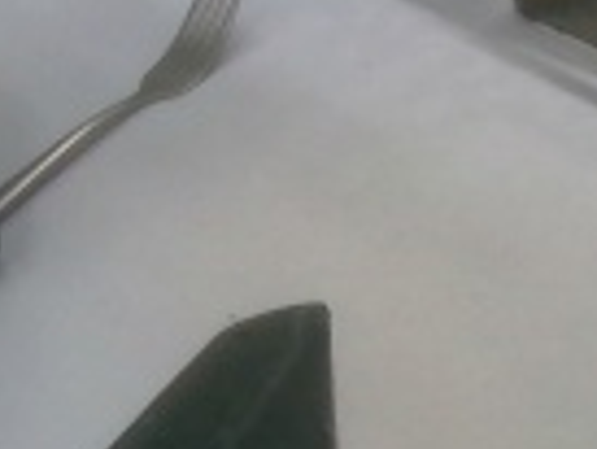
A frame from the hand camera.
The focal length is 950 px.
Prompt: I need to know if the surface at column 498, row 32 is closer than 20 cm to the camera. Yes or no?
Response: No.

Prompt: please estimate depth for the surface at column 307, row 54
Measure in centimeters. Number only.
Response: 37.2

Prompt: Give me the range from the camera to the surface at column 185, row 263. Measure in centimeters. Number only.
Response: 30.9

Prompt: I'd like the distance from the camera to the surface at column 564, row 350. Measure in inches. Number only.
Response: 9.6

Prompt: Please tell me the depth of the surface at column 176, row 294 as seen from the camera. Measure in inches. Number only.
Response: 11.8

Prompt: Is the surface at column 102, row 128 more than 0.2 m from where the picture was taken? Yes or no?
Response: Yes.

